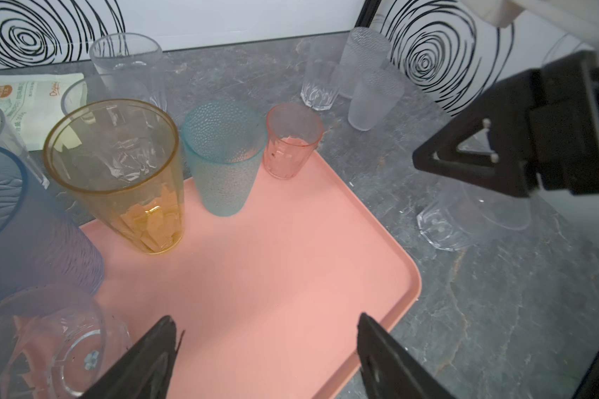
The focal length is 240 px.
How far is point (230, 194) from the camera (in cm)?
24.9
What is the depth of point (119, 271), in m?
0.251
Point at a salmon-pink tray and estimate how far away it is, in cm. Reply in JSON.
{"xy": [270, 277], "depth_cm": 27.5}
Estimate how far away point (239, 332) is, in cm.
24.1
